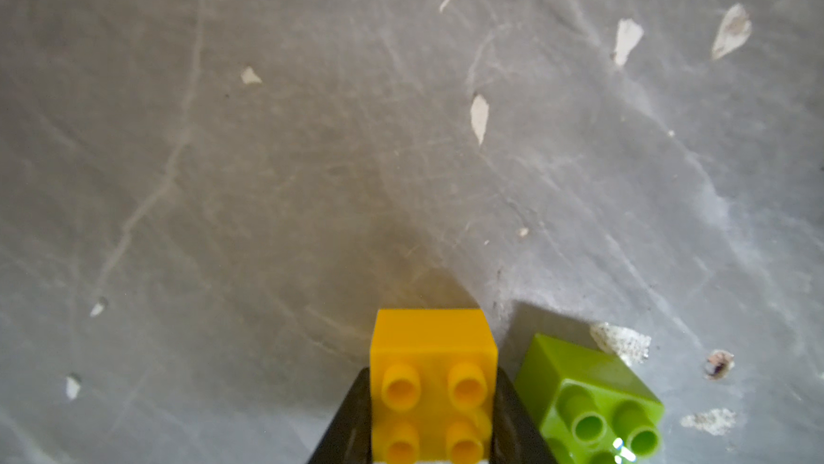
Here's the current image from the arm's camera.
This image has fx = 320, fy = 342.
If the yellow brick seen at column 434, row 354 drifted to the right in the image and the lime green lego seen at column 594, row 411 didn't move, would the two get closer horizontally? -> yes
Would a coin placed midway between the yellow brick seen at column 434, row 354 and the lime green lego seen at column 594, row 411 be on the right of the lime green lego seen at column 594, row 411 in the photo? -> no
